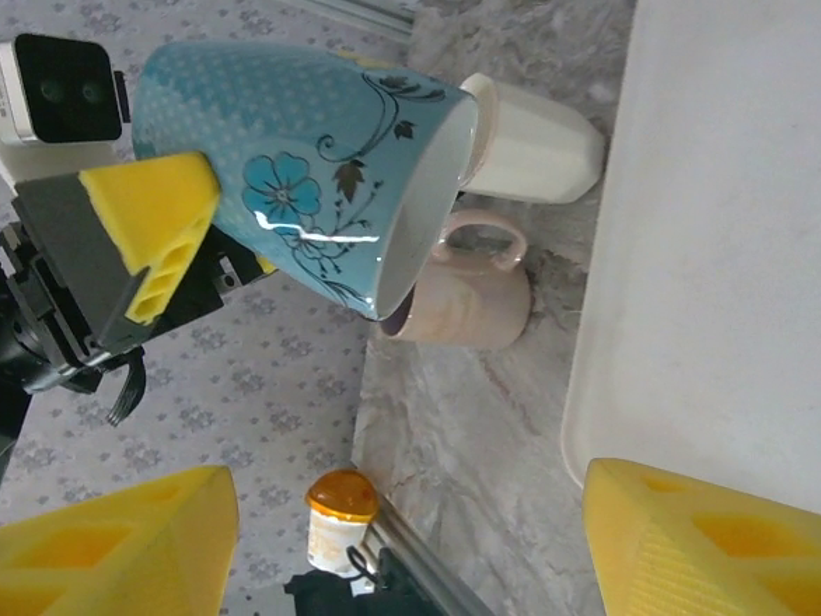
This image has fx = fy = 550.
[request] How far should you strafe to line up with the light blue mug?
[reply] Just about 0.7 inches to the left.
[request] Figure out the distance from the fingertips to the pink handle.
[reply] Approximately 15.5 inches.
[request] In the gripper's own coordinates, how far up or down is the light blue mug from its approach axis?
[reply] That's 1.5 inches up, gripper frame.
